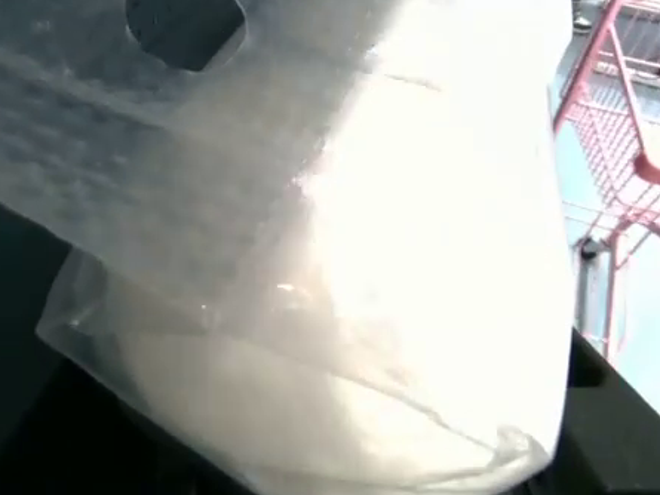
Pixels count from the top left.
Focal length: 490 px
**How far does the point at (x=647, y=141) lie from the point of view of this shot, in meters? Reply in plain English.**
From the lens, the point at (x=647, y=141) is about 0.736 meters away.

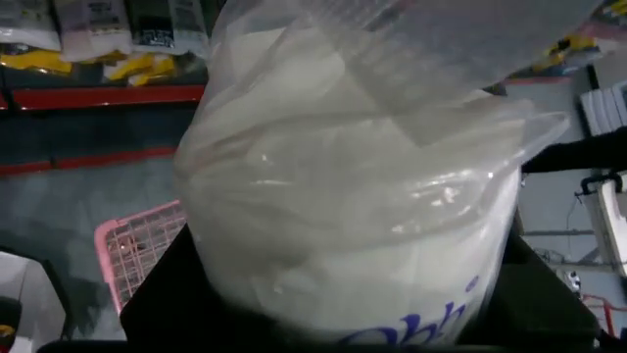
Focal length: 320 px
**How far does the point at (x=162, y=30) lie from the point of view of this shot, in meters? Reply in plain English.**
From the lens, the point at (x=162, y=30) is about 0.632 meters away.

